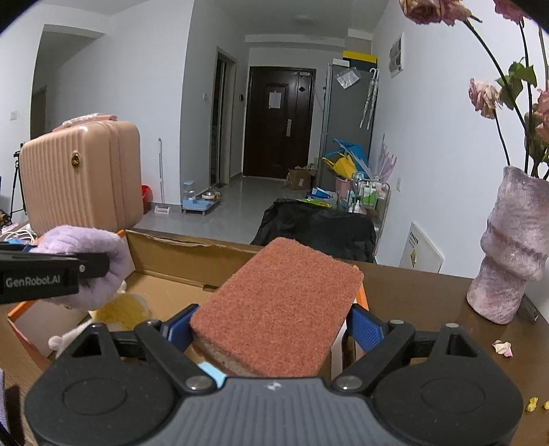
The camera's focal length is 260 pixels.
- How far from the camera would you say pixel x=175, y=415 is, in m? Digits only.
= 0.04
- At what distance from the camera does the reddish-brown sponge seen at x=278, y=305 appear, in m? Digits only.
= 0.12
- Give me the depth of pixel x=254, y=151. Report lengths in m. Digits only.
= 4.50
- Work out how far pixel x=152, y=68 is from the camera's viewpoint. Report lengths in m. Digits only.
= 2.02
- hey which is further back, pixel x=479, y=314 or pixel x=212, y=155
= pixel x=212, y=155
- Q: distance between pixel x=152, y=68 and the reddish-brown sponge seen at x=278, y=305, in m? Digits only.
= 3.04
- Of pixel x=455, y=83 and pixel x=318, y=70, which sits deeper in the scene?
= pixel x=318, y=70
